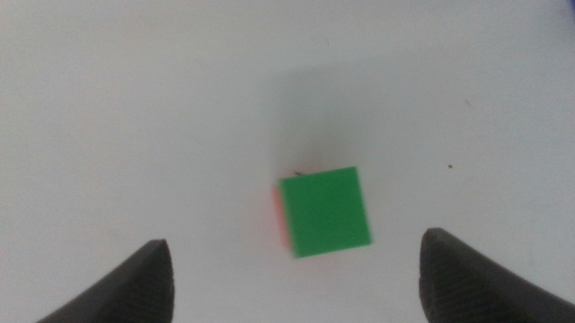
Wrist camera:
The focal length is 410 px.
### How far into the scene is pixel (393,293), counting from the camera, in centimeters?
33.3 cm

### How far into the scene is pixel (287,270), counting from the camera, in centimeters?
32.9 cm

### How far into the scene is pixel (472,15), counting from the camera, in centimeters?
37.2 cm

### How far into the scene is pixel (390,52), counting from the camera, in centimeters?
36.2 cm

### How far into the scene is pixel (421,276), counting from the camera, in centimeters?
11.9 cm

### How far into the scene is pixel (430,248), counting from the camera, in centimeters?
10.9 cm

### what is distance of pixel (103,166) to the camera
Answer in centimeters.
33.1 cm

